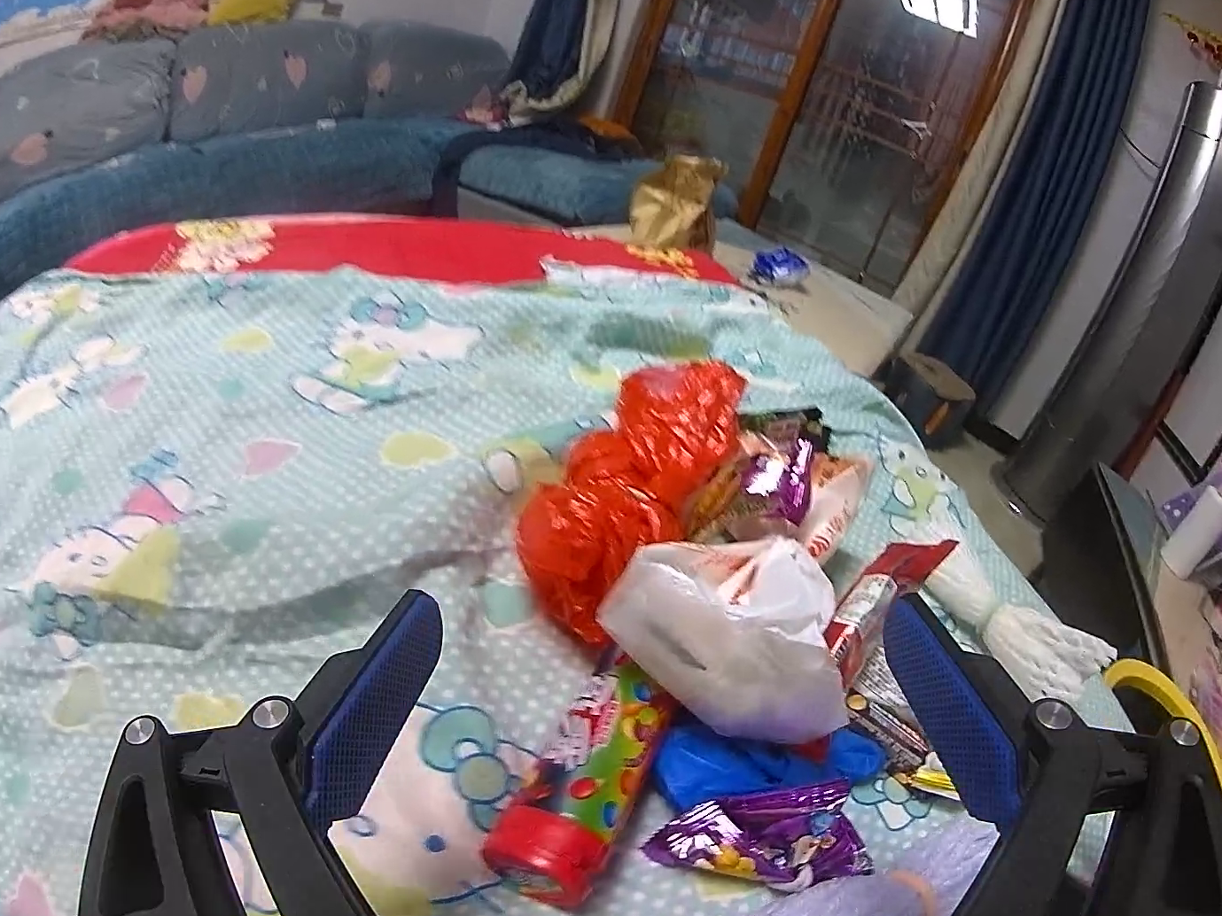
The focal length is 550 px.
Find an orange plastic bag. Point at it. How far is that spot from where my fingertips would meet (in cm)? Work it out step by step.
Where the fingertips would meet: pixel (663, 589), depth ≈ 13.1 cm
Orange plastic bag: pixel (633, 477), depth ≈ 21.2 cm
Forward = object depth − fingertip depth = 21.2 − 13.1 = 8.1 cm
Right of the fingertips ≈ -1.2 cm
Down from the fingertips ≈ -2.3 cm
Total distance = √(forward² + right² + down²) = √(8.1² + (-1.2)² + (-2.3)²) = 8.5 cm
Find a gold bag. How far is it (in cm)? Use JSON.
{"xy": [678, 198], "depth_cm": 94.5}
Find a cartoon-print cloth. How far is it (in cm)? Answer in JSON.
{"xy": [225, 397], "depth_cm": 21.8}
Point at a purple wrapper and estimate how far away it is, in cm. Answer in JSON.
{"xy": [766, 832], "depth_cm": 13.0}
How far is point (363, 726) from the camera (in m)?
0.069
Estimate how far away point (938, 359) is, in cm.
189.4
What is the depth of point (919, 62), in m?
1.729
